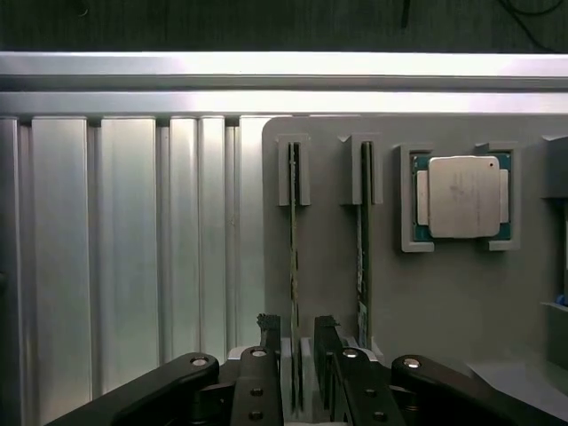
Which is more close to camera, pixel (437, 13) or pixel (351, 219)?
pixel (351, 219)

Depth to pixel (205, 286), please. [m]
0.203

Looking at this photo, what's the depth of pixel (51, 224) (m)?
0.200

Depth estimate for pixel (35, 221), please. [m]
0.200

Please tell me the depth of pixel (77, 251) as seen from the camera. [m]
0.201

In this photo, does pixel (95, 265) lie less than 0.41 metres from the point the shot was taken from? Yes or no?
Yes.

